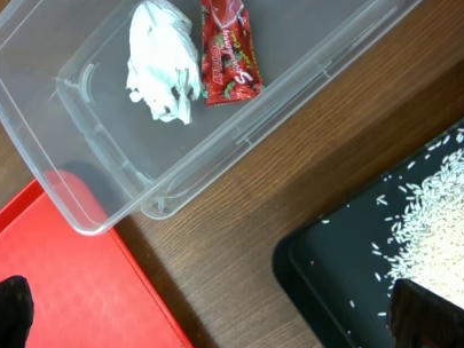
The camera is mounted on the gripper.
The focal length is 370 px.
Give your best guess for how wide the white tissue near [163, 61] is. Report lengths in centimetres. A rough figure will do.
6 centimetres
